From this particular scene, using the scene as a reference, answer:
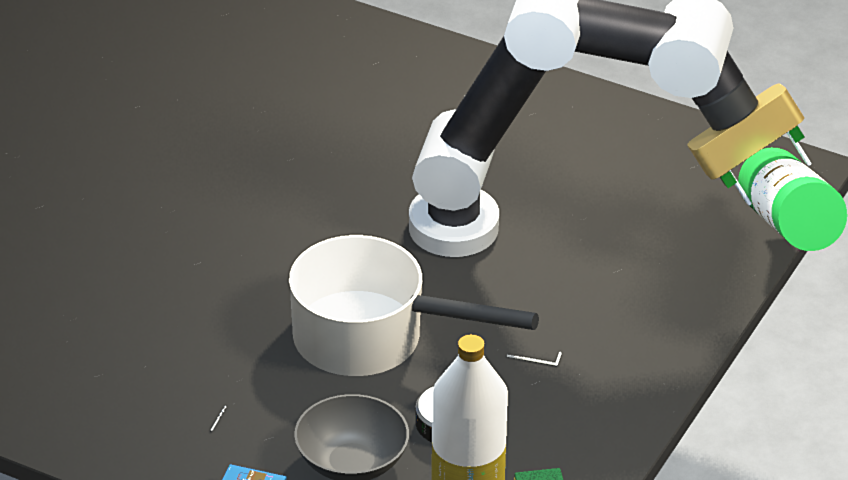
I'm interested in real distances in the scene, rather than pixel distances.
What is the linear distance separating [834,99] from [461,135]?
1.533 m

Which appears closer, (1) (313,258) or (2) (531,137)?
(1) (313,258)

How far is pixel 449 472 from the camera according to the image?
3925mm

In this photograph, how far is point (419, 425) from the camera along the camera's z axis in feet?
13.655

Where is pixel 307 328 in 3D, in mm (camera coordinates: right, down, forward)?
(-149, 113, 4238)

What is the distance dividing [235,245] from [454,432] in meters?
0.678

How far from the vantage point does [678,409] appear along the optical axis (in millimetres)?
4215

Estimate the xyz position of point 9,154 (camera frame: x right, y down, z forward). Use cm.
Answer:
(-57.4, -11.8, 459.8)

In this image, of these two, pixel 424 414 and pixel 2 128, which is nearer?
pixel 424 414

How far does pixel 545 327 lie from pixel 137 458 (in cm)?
57.3

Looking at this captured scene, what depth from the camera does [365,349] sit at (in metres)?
4.228

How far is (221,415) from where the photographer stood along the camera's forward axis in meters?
4.197

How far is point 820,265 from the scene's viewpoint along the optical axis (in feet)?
17.642

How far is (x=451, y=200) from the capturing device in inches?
172.56

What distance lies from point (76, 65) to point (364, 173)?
481 mm

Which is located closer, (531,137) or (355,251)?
(355,251)

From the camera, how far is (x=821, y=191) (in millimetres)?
4147
